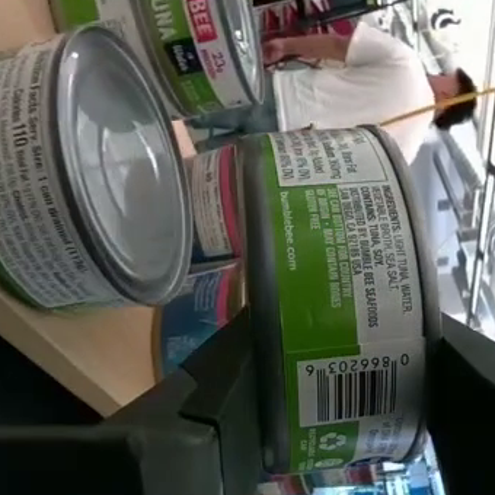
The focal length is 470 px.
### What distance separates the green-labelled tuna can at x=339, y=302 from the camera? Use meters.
That's 0.084 meters.

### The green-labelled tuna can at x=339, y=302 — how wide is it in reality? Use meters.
Around 0.033 meters, I'd say.

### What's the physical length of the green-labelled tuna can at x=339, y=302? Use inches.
Best guess, 2.7 inches.

